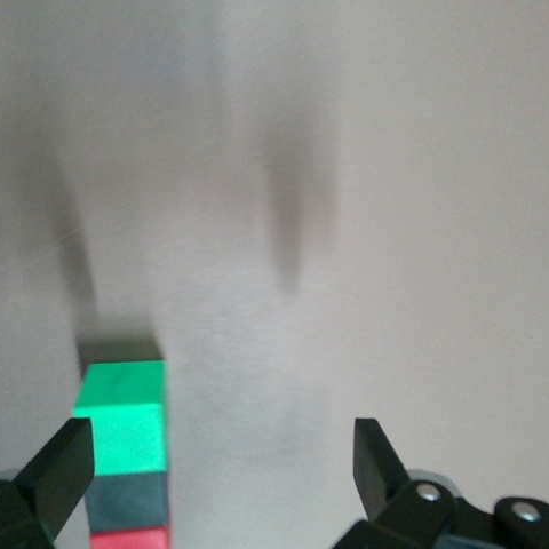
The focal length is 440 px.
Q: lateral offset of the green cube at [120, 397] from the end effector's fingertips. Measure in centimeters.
4.1 cm left.

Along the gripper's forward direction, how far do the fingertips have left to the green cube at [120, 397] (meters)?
About 0.008 m.

